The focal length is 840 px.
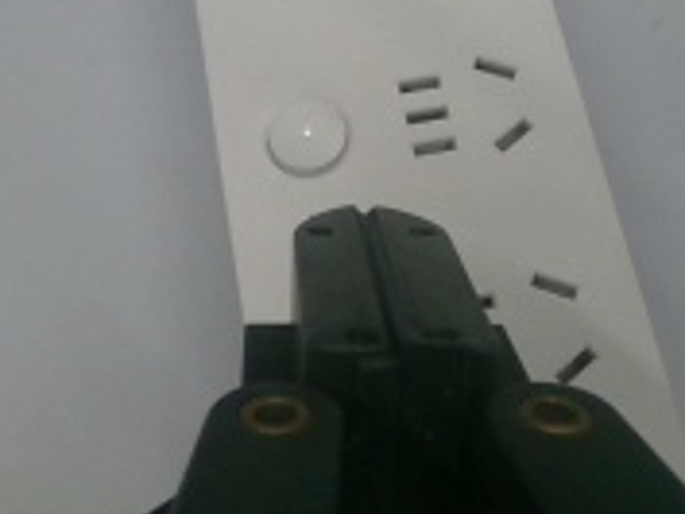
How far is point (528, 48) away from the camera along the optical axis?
0.156m

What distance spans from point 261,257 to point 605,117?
0.089 meters

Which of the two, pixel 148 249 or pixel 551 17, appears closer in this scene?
pixel 551 17

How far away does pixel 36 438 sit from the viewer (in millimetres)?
166

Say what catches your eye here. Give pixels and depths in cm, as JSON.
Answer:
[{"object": "white power strip", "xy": [385, 32], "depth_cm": 15.6}]

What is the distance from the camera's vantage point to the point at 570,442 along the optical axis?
6.6 cm

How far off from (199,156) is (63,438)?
6.6cm

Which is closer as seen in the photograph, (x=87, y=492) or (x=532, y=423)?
(x=532, y=423)

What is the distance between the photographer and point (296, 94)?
15.3 centimetres

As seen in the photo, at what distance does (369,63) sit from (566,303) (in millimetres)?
55

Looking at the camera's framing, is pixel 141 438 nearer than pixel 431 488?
No

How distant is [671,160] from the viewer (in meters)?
0.186

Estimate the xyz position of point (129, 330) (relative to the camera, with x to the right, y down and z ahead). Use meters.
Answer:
(-0.044, 0.015, 0.173)

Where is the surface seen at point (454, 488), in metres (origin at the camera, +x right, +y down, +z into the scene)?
(0.009, 0.020, 0.074)

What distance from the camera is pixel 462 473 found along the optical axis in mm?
73

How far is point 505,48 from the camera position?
156 mm

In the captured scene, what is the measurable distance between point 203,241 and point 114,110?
1.49 inches

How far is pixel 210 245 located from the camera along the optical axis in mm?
178
